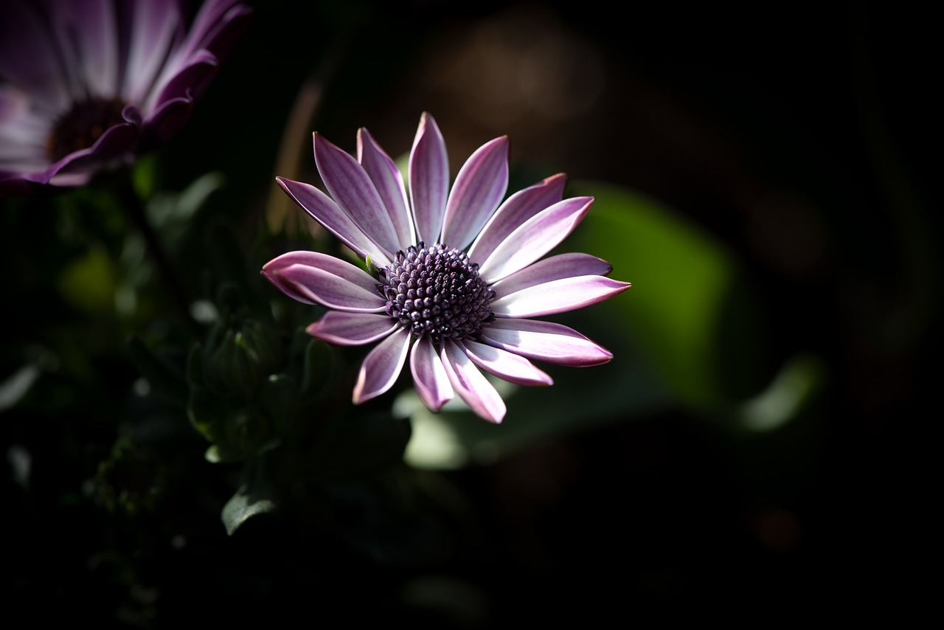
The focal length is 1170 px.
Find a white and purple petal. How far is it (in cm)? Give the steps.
Pixel: (557, 296)
Opposite edges: (492, 308), (629, 283)
Size in the image = √((629 − 492)² + (308 − 283)²) = 139 px
Physical size ≈ 1.9 cm
Depth = focal length × physical size / size in the image = 1170 × 1.9 / 139 = 16.0 cm
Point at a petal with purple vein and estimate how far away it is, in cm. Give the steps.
Pixel: (428, 179)
Opposite edges: (428, 113), (428, 243)
Size in the image = 243 − 113 = 130 px
Physical size ≈ 1.9 cm
Depth = focal length × physical size / size in the image = 1170 × 1.9 / 130 = 17.1 cm
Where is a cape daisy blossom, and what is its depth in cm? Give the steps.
Pixel: (444, 269)
Opposite edges: (276, 178), (611, 354)
Size in the image = √((611 − 276)² + (354 − 178)²) = 378 px
Physical size ≈ 5.3 cm
Depth = focal length × physical size / size in the image = 1170 × 5.3 / 378 = 16.4 cm
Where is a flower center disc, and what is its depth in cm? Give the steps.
Pixel: (436, 293)
Opposite edges: (384, 267), (493, 319)
Size in the image = √((493 − 384)² + (319 − 267)²) = 121 px
Physical size ≈ 1.7 cm
Depth = focal length × physical size / size in the image = 1170 × 1.7 / 121 = 16.4 cm
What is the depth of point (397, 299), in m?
0.168
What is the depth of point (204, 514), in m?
0.187
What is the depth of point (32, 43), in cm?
21.5
